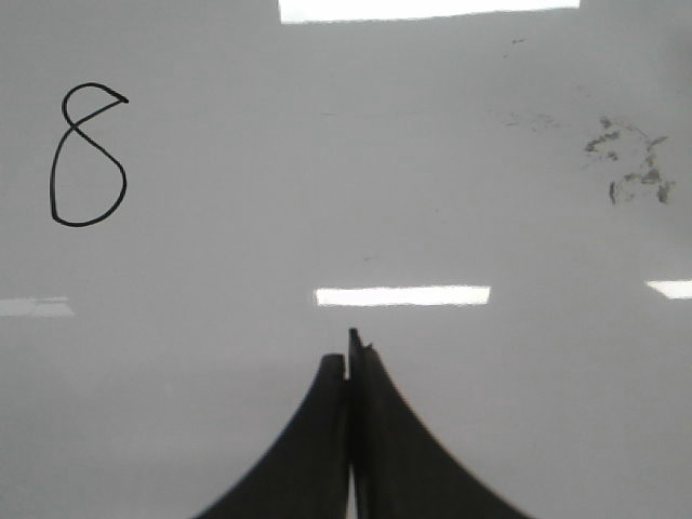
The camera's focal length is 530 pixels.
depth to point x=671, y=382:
0.319 m
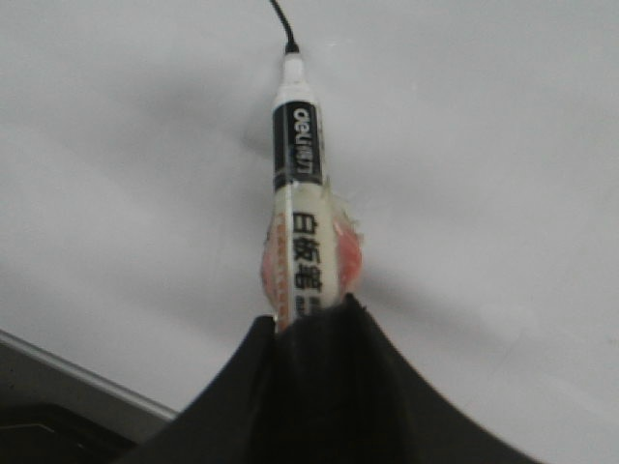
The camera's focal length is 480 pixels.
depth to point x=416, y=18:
0.156 m
